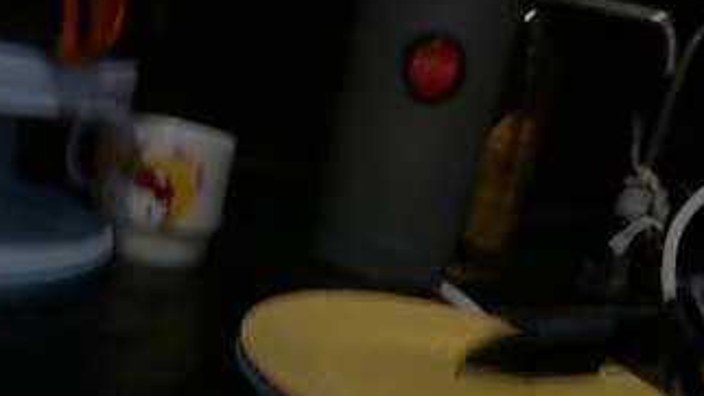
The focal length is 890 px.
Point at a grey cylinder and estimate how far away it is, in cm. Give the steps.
Pixel: (436, 3)
Endpoints: (342, 97), (490, 124)
Apparent size = sqrt((490 - 342)**2 + (124 - 97)**2) = 150 px
Actual size ~ 11.2 cm
Distance = focal length * actual size / apparent size = 890 * 11.2 / 150 = 66.5 cm
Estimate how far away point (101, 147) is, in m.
0.560
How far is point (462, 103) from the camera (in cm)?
64.1
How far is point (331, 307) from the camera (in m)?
0.482
